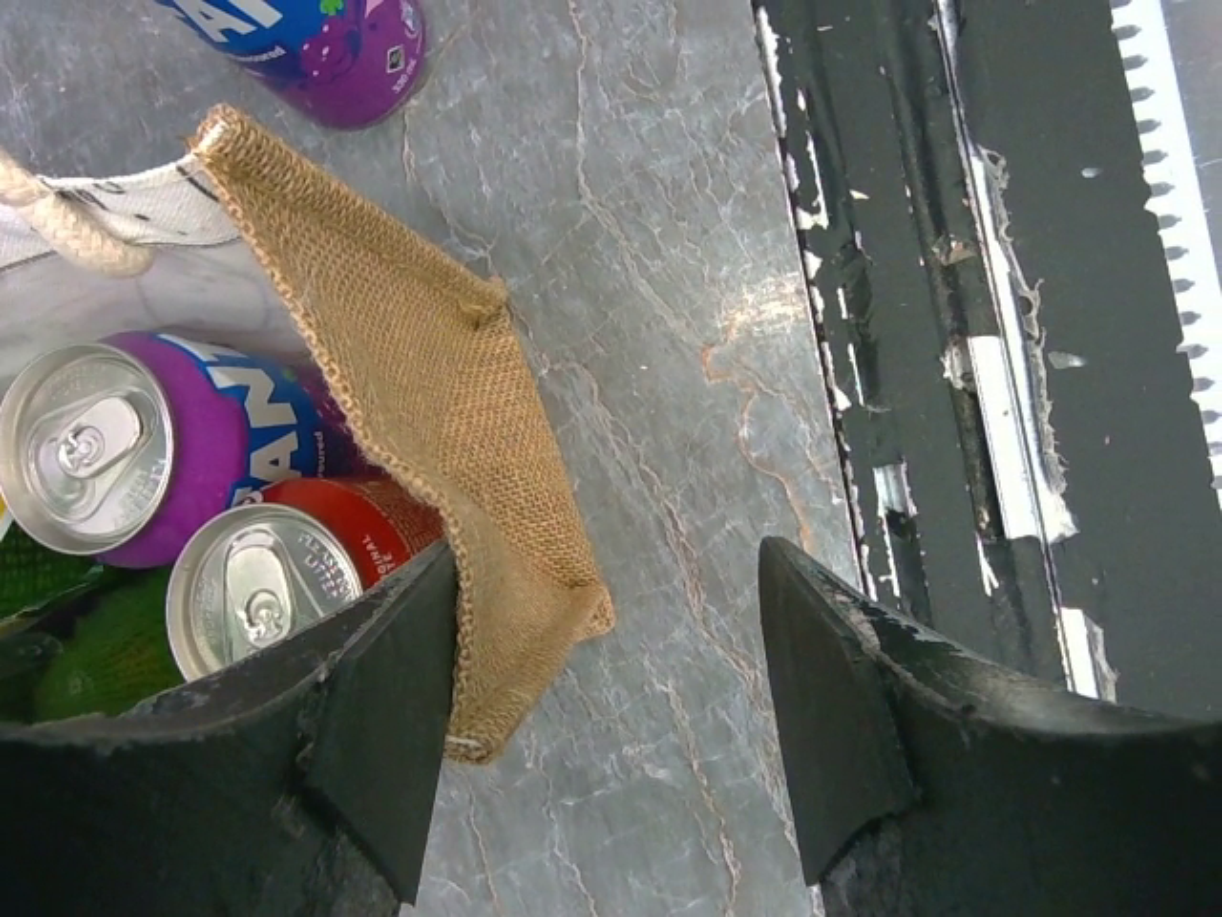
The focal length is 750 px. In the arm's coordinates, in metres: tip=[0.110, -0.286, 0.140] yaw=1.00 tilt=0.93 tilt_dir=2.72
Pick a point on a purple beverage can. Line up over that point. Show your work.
Purple beverage can: pixel (340, 58)
Where the gripper would land: (686, 521)
Gap right in the image ≈ -0.111 m
Gap up in the image ≈ 0.162 m
Image right, in the arm's axes = (cos(yaw), sin(yaw)) = (cos(1.00), sin(1.00)) = (0.540, 0.841)
Image up, in the arm's axes = (-sin(yaw), cos(yaw)) = (-0.841, 0.540)
Move = gap right × image right + gap up × image up = -0.111 × (0.540, 0.841) + 0.162 × (-0.841, 0.540) = (-0.196, -0.006) m
Target = tip + move = (0.110, -0.286) + (-0.196, -0.006) = (-0.086, -0.292) m
Length of the move = √((-0.196)² + (-0.006)²) = 0.196 m
Lined up before the move (within 0.02 m)? 0.196 ≥ 0.02, so no
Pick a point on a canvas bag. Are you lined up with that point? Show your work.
Canvas bag: pixel (409, 335)
Where the gripper would land: (686, 521)
Gap right in the image ≈ -0.067 m
Gap up in the image ≈ 0.057 m
Image right, in the arm's axes = (cos(yaw), sin(yaw)) = (cos(1.00), sin(1.00)) = (0.540, 0.841)
Image up, in the arm's axes = (-sin(yaw), cos(yaw)) = (-0.841, 0.540)
Move = gap right × image right + gap up × image up = -0.067 × (0.540, 0.841) + 0.057 × (-0.841, 0.540) = (-0.084, -0.026) m
Target = tip + move = (0.110, -0.286) + (-0.084, -0.026) = (0.026, -0.312) m
Length of the move = √((-0.084)² + (-0.026)²) = 0.088 m
Lined up (within 0.02 m)? 0.088 ≥ 0.02, so no
